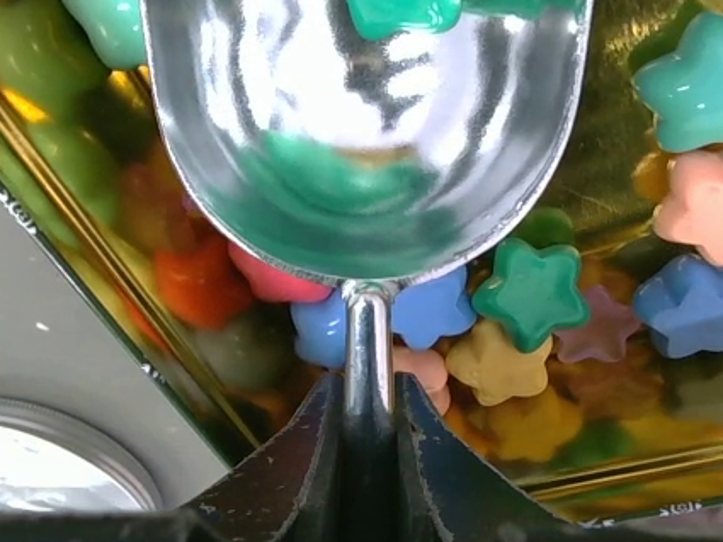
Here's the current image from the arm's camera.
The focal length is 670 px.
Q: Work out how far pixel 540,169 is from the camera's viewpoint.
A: ~102 mm.
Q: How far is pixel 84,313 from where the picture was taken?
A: ~178 mm.
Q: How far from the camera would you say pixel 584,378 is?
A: ~145 mm.
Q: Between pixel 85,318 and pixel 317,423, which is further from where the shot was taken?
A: Pixel 85,318.
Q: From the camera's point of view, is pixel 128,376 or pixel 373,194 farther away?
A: Pixel 128,376.
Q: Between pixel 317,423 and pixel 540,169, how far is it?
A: ~54 mm.
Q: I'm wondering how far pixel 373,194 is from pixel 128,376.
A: ~115 mm.
